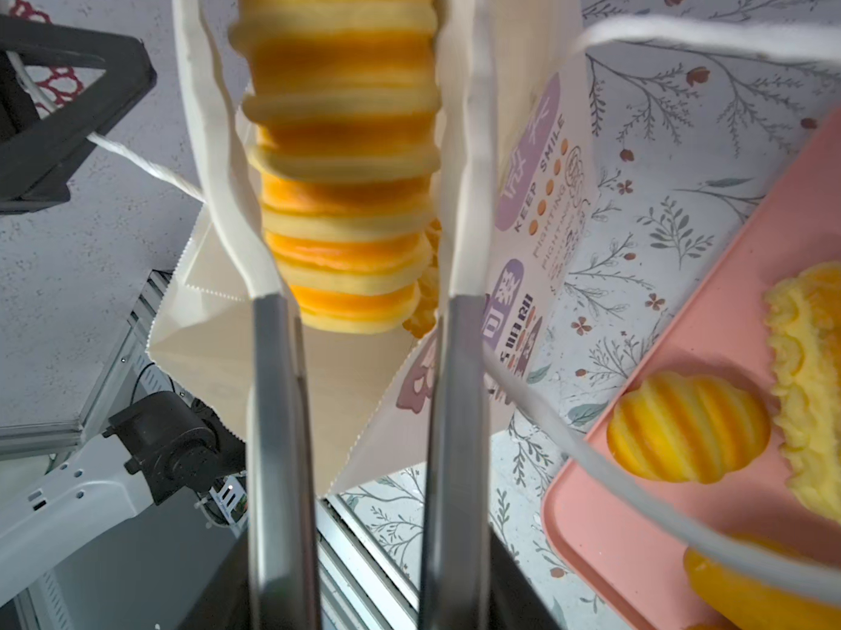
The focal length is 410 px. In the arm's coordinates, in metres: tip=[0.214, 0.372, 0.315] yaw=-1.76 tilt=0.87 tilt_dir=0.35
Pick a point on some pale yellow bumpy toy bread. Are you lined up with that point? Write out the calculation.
Pale yellow bumpy toy bread: pixel (827, 419)
Spot straight below the gripper: (547, 435)
Gap right in the image ≈ 0.155 m
Gap up in the image ≈ 0.015 m
Image right, in the arm's axes = (cos(yaw), sin(yaw)) = (cos(-1.76), sin(-1.76)) = (-0.188, -0.982)
Image up, in the arm's axes = (-sin(yaw), cos(yaw)) = (0.982, -0.188)
Move = gap right × image right + gap up × image up = 0.155 × (-0.188, -0.982) + 0.015 × (0.982, -0.188) = (-0.014, -0.155) m
Target = tip + move = (0.214, 0.372) + (-0.014, -0.155) = (0.200, 0.217) m
Length of the move = √((-0.014)² + (-0.155)²) = 0.156 m
Lined up (within 0.02 m)? 0.156 ≥ 0.02, so no
